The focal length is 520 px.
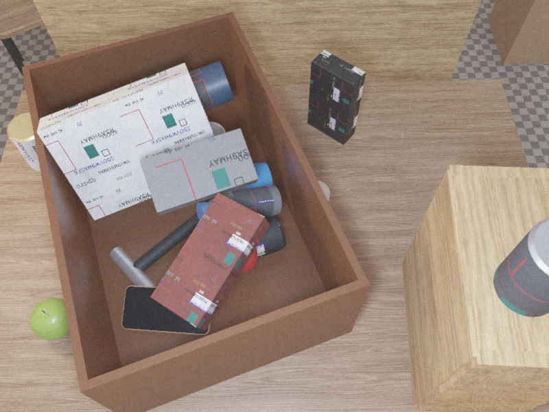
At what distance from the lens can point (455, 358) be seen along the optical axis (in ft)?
2.094

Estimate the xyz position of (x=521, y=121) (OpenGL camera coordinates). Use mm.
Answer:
(1109, 381, -2334)

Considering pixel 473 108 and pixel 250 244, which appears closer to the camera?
pixel 250 244

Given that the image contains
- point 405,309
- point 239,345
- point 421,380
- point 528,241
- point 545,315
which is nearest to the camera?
point 528,241

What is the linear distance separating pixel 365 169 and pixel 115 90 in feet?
1.683

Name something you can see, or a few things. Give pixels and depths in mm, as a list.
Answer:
- box [334,96]: 1012 mm

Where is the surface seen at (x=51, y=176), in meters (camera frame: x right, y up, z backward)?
(-0.355, 0.047, -0.826)

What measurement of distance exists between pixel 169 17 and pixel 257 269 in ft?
2.482

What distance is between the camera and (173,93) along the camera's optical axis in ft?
2.801

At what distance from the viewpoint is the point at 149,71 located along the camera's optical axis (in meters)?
1.034

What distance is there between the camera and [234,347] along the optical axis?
0.728m

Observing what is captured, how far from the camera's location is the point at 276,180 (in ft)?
3.479

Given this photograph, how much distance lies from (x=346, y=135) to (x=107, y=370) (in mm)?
644

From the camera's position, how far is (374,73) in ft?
5.033

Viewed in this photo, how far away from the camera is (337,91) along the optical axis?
996 mm

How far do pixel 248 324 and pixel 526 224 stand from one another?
0.380 meters

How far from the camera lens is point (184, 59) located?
104.0 cm

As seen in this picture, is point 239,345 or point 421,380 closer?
point 239,345
